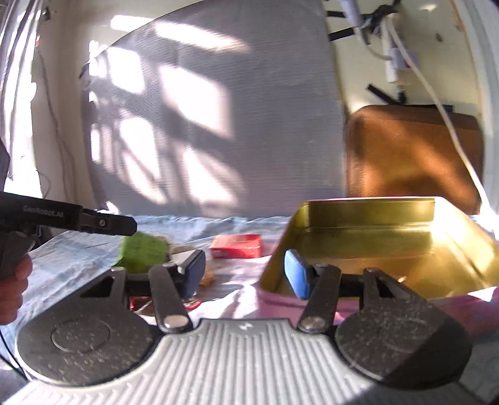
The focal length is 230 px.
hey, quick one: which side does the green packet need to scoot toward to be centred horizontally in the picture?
Right
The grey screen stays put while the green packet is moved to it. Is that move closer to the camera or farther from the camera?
Farther
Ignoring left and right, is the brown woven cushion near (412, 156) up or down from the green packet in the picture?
Up
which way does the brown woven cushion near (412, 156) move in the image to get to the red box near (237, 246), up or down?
Down
